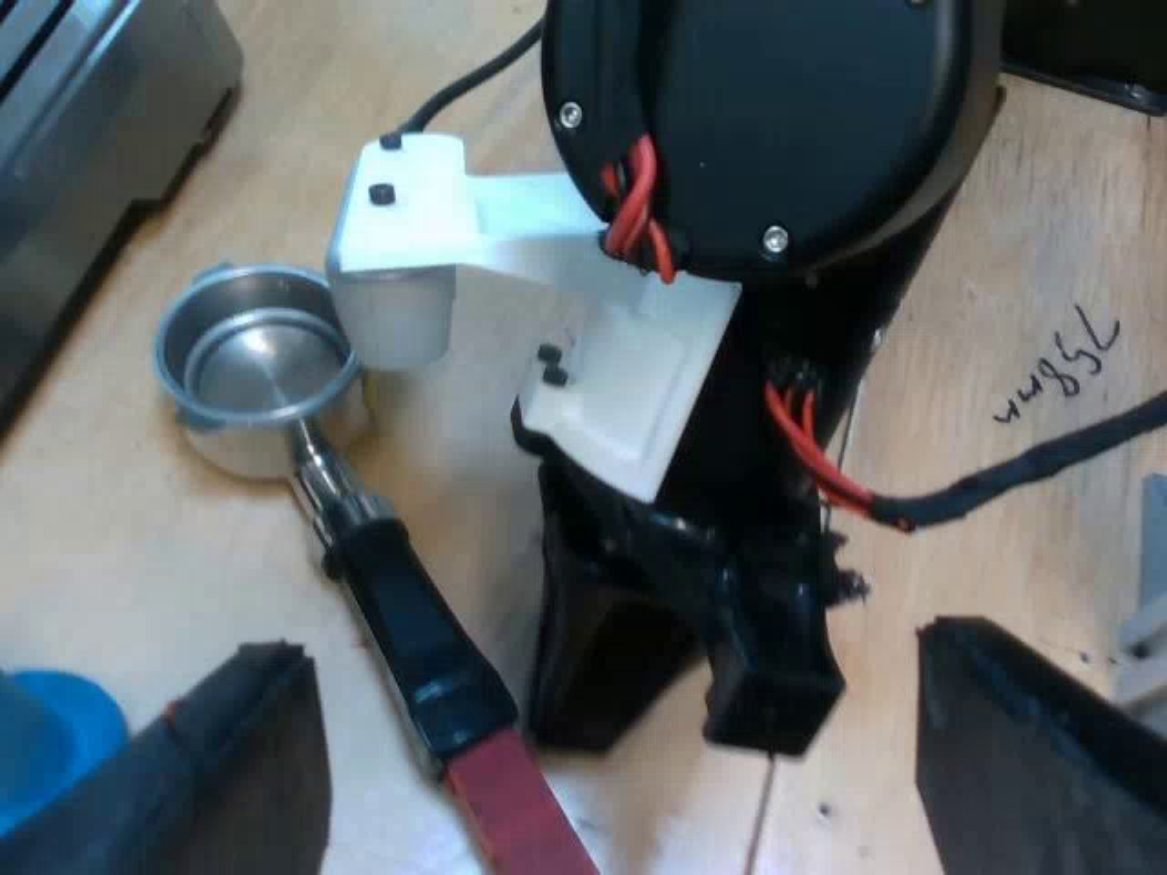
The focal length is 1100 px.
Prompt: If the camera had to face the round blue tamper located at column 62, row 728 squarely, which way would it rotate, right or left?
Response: Left.

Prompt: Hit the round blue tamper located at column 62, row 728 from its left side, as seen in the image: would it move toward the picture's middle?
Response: Yes.

